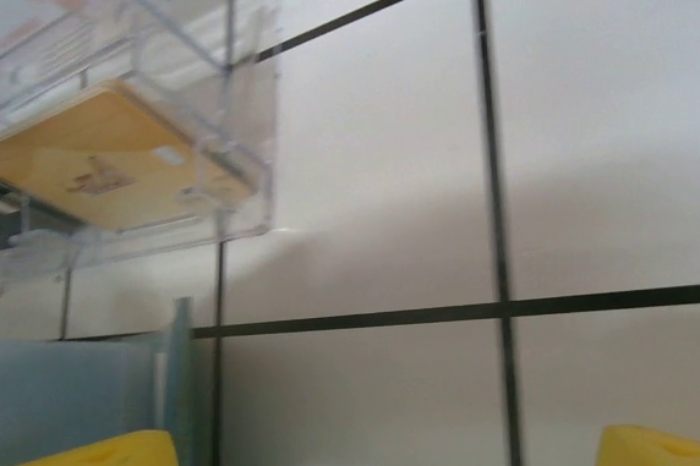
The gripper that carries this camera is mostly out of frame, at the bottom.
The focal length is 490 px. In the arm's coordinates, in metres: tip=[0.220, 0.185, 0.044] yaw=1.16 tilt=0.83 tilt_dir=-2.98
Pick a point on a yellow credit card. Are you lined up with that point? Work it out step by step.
Yellow credit card: pixel (107, 160)
Where the gripper would land if lowered vertically: (453, 435)
Error right in the image ≈ -0.097 m
Error up in the image ≈ 0.084 m
Image right, in the arm's axes = (cos(yaw), sin(yaw)) = (cos(1.16), sin(1.16)) = (0.399, 0.917)
Image up, in the arm's axes = (-sin(yaw), cos(yaw)) = (-0.917, 0.399)
Move = error right × image right + error up × image up = -0.097 × (0.399, 0.917) + 0.084 × (-0.917, 0.399) = (-0.116, -0.055) m
Target = tip + move = (0.220, 0.185) + (-0.116, -0.055) = (0.104, 0.130) m
Distance to move = √((-0.116)² + (-0.055)²) = 0.128 m
Lined up (within 0.02 m)? 0.128 ≥ 0.02, so no
